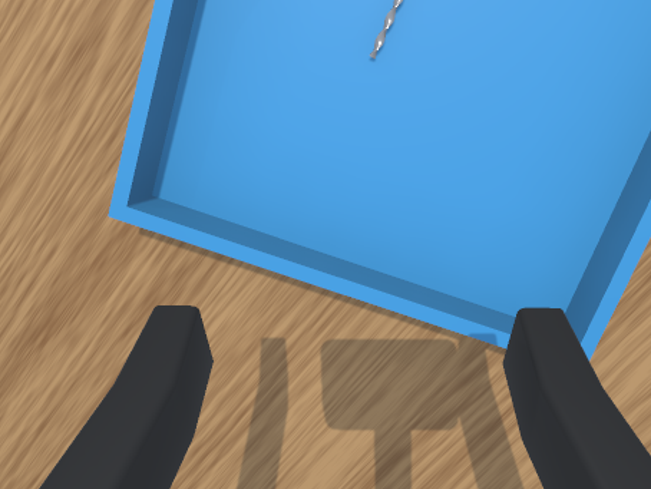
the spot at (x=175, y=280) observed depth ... 0.22 metres.
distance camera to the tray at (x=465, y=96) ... 0.18 metres.
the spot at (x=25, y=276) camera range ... 0.22 metres.
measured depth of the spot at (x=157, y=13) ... 0.17 metres.
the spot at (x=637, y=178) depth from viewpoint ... 0.18 metres.
